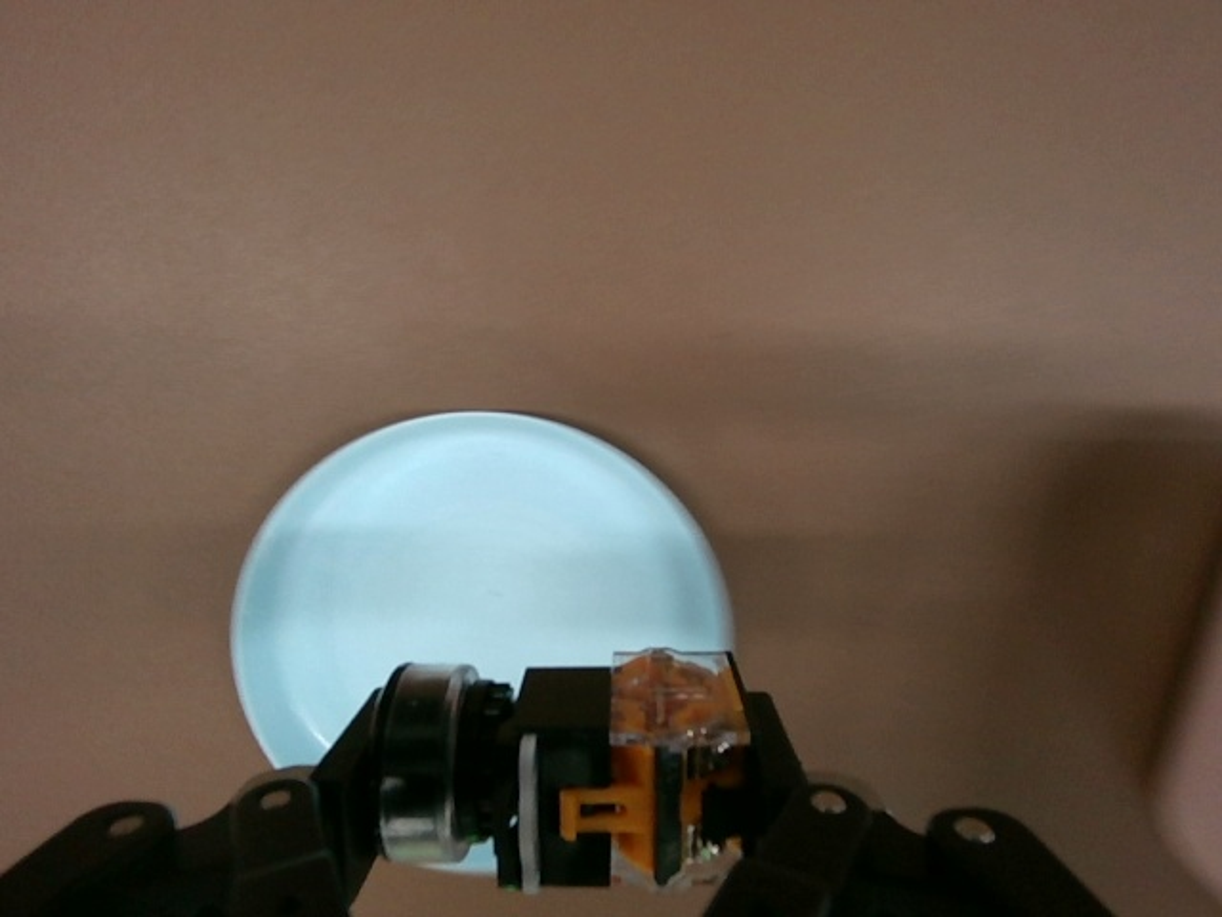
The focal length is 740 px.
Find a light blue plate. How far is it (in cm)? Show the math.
Location: (499, 543)
Opposite edges: (233, 627), (678, 504)
Size in the image = sqrt((678 - 233)**2 + (627 - 504)**2) = 462 px
True size ~ 17.2 cm
Depth = focal length * true size / size in the image = 740 * 17.2 / 462 = 27.5 cm
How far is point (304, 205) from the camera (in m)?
0.268
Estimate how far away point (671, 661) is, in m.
0.157
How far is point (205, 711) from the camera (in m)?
0.300
